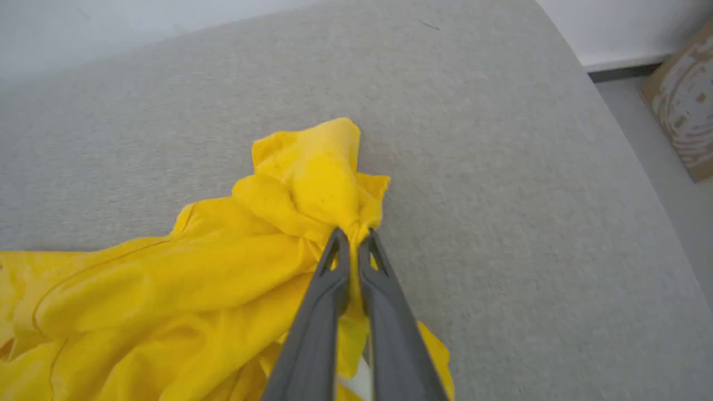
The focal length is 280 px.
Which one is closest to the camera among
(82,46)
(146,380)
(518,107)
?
(146,380)

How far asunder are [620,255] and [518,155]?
0.298ft

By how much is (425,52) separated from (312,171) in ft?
0.588

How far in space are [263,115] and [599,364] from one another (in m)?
0.282

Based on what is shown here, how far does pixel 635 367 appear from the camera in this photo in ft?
0.470

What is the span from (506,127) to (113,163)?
0.318 meters

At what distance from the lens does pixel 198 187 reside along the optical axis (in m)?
0.205

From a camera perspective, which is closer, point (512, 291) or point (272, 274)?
point (272, 274)

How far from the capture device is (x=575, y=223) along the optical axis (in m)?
0.179

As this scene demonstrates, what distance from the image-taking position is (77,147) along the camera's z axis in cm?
23.7

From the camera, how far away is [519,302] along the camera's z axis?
16.4 cm

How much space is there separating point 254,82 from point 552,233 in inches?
10.42

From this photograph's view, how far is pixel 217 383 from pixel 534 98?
0.950 feet

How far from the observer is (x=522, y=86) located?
22.3cm

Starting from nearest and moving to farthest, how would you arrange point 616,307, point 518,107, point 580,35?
point 616,307 < point 518,107 < point 580,35

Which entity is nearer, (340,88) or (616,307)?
(616,307)

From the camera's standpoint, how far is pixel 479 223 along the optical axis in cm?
18.2

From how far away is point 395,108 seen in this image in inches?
8.64

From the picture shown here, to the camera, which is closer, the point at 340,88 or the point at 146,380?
the point at 146,380

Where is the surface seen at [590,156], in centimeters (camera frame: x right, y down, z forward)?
(17.2, -4.6, 19.7)

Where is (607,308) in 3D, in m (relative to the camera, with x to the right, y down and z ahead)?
(0.149, 0.053, 0.157)

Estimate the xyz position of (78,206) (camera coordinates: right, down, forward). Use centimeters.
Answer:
(-22.1, -1.0, 20.9)

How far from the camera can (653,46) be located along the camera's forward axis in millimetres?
492
